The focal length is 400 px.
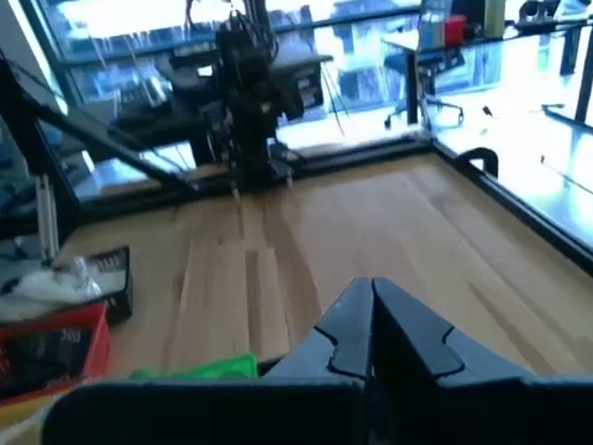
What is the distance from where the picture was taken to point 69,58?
326.1 cm

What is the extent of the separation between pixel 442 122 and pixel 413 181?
9.624 ft

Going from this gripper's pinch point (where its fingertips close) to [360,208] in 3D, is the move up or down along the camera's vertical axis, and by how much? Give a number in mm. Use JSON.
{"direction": "up", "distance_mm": 42}

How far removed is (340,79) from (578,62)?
2257 mm

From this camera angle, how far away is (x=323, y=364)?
61 millimetres

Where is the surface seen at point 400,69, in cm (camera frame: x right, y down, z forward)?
(84.1, -122.3, 311.5)

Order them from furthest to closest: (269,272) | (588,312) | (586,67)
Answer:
(586,67) > (269,272) > (588,312)

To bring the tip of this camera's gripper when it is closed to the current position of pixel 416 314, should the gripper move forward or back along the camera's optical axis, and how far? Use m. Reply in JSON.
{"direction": "back", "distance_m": 0.030}

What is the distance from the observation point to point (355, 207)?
2.221 feet

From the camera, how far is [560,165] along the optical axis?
2371 millimetres

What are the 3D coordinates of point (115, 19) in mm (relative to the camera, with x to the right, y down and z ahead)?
(-1185, -1343, 2747)

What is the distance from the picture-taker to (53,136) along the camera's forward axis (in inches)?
29.71

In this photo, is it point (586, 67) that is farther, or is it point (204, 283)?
point (586, 67)

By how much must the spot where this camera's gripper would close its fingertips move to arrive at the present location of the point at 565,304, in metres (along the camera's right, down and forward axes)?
(0.276, 0.073, 0.304)

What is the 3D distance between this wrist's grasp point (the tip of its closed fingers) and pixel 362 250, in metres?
0.465

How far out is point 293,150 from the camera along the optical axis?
0.893 meters

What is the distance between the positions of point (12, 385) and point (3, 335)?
0.080 m

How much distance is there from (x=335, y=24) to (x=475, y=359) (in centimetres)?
364.8

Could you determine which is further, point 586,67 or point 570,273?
point 586,67

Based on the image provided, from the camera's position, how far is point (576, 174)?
2.236 m

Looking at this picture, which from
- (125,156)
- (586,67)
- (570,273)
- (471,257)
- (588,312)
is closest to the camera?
(588,312)

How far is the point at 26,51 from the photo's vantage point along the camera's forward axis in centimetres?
301.0

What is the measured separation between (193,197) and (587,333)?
0.668 metres

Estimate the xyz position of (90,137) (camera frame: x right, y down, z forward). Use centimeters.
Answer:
(-35.1, -14.6, 72.3)

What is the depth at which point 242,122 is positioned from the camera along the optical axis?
0.606m

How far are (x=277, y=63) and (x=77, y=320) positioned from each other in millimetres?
428

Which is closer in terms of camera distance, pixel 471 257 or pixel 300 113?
pixel 471 257
